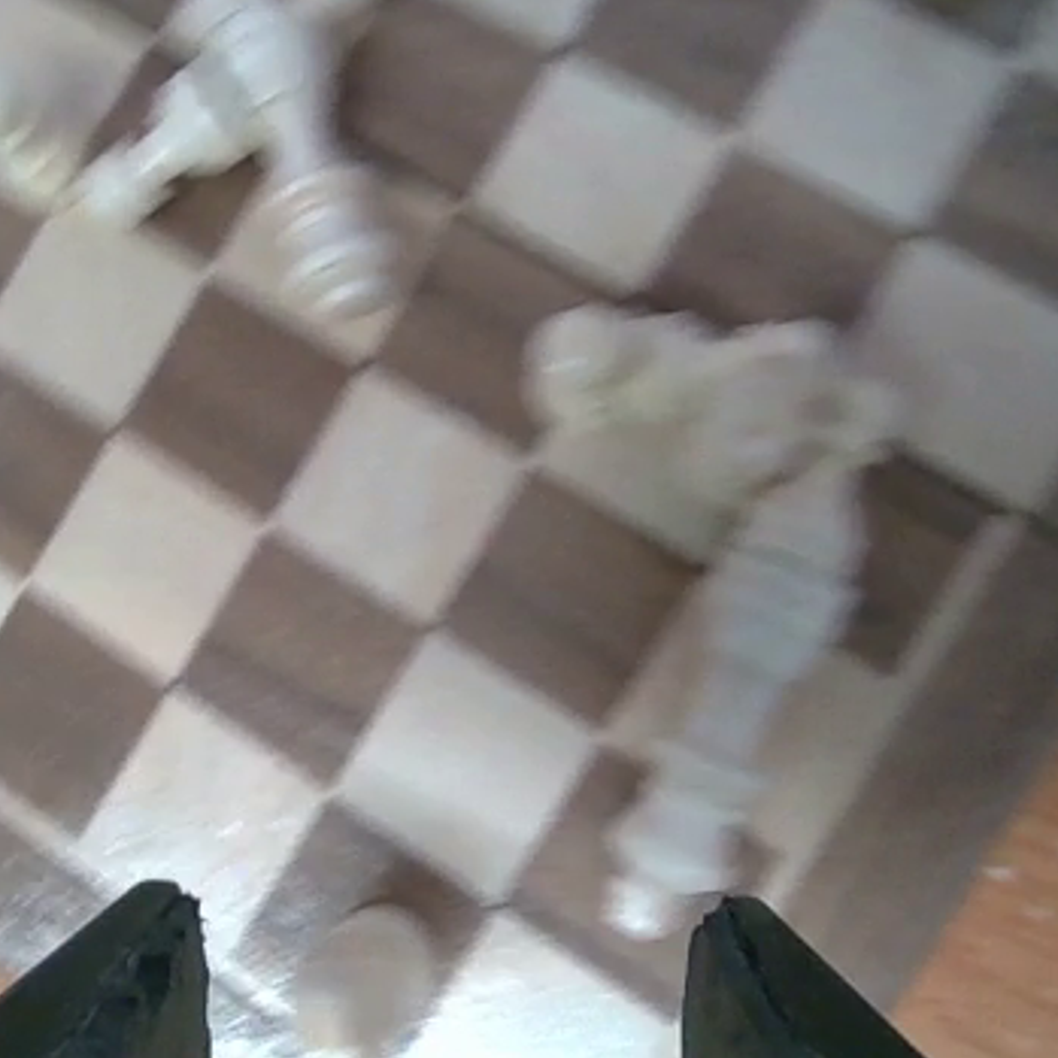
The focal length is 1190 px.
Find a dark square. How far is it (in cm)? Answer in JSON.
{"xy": [50, 710], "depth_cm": 19.2}
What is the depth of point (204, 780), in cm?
18.6
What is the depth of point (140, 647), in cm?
19.0
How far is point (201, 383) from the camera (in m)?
0.191
